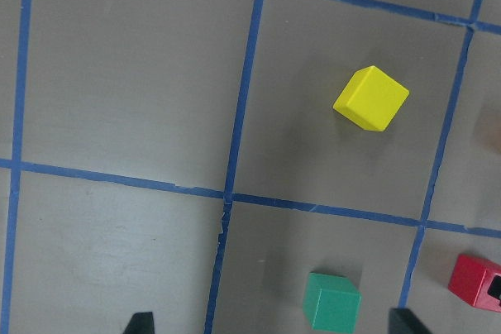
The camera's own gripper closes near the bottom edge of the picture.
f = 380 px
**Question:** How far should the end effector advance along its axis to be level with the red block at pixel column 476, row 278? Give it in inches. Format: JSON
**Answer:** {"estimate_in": 11.0}

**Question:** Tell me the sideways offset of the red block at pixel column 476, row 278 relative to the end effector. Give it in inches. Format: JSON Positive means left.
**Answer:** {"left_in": -10.3}

